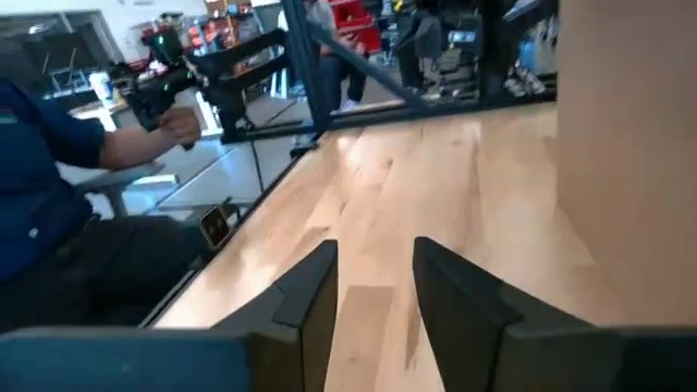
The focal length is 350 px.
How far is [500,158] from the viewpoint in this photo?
1.585 ft

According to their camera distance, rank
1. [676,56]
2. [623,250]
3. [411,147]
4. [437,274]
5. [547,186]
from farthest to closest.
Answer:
1. [411,147]
2. [547,186]
3. [623,250]
4. [676,56]
5. [437,274]

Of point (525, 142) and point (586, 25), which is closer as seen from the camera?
point (586, 25)

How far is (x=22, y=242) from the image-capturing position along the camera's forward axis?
59.4 cm

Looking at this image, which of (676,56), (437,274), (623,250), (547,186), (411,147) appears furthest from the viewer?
(411,147)

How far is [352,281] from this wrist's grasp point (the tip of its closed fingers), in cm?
23.4

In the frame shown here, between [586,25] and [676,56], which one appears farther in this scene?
[586,25]

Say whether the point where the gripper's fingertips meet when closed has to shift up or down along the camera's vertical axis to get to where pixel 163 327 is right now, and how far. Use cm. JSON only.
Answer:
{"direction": "down", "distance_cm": 10.7}

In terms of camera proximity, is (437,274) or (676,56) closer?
(437,274)

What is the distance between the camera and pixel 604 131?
26.1 cm

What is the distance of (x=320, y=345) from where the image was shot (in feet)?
0.222

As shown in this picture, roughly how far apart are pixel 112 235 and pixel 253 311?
830 millimetres

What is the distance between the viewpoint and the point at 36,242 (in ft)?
2.019

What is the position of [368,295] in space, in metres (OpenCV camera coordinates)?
(0.019, 0.087, 0.314)

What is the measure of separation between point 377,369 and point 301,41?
0.665 metres

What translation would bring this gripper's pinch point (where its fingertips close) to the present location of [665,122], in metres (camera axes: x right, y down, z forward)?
(0.164, -0.060, 0.082)

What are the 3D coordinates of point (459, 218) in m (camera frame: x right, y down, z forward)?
(0.121, 0.022, 0.382)

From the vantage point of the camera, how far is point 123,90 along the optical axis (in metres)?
0.607

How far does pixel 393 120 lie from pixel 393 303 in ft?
1.705

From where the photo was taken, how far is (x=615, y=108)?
241 mm

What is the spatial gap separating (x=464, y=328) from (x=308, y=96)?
2.492ft

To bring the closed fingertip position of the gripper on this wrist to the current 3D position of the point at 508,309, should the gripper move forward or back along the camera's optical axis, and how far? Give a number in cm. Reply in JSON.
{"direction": "back", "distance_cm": 4.7}

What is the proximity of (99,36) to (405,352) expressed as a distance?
3.455 m

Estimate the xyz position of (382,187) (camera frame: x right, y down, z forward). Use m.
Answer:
(0.050, -0.014, 0.488)

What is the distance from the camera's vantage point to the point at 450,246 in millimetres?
345

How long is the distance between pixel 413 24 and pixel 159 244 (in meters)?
0.613

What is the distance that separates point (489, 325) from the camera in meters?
0.062
